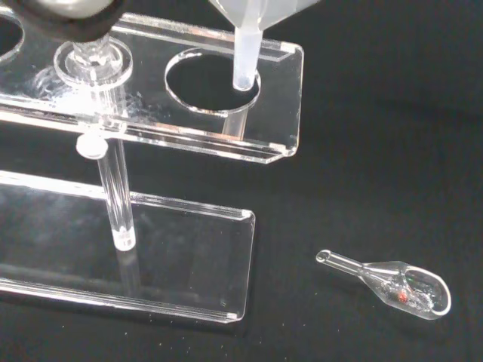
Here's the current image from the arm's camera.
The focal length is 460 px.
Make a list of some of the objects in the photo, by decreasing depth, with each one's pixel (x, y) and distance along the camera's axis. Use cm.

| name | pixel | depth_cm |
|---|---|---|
| clear acrylic rack | [110, 245] | 36.2 |
| clear glass tube | [112, 170] | 27.4 |

